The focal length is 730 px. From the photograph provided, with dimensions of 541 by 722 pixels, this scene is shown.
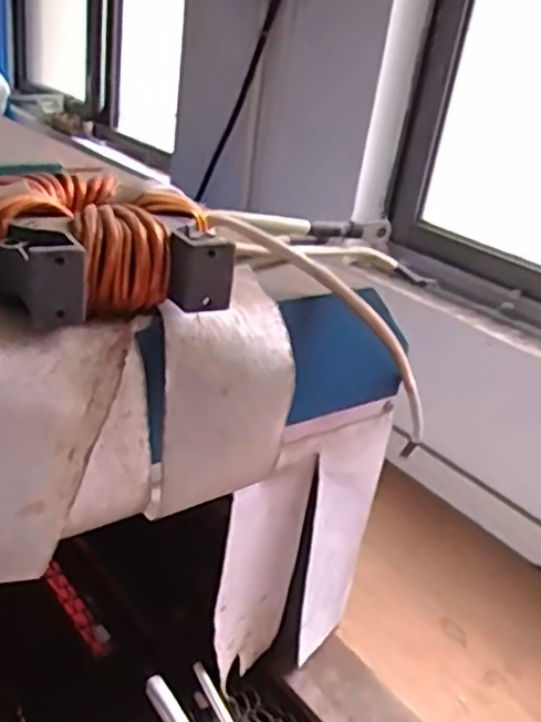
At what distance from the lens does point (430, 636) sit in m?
0.929

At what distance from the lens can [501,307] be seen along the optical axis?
120.8 cm

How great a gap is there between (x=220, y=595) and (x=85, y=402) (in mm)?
215

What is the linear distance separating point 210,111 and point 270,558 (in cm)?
154.4

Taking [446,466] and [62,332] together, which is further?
[446,466]

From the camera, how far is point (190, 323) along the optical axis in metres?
0.378

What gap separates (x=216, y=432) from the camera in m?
0.381

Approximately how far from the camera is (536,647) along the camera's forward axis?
3.261 feet

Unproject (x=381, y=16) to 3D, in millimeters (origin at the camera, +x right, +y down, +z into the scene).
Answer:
(198, -624, 1397)

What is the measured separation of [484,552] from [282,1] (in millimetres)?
1137

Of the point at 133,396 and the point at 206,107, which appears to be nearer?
the point at 133,396

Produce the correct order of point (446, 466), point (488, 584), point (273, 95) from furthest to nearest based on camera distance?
point (273, 95), point (446, 466), point (488, 584)

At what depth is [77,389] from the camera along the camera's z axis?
0.332 metres

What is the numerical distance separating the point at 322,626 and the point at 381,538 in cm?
47.0

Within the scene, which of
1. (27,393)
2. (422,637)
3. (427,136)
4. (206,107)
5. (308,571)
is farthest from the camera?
(206,107)

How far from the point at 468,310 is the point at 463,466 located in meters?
0.253

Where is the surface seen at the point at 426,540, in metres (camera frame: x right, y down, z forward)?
(0.235, 0.273, 1.100)

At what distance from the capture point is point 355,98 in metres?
1.467

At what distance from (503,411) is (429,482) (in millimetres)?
175

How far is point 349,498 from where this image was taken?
544 millimetres

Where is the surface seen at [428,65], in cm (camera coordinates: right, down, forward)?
(28.1, -52.5, 137.4)

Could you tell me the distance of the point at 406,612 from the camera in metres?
0.940

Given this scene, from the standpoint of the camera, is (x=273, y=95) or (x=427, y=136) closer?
(x=427, y=136)
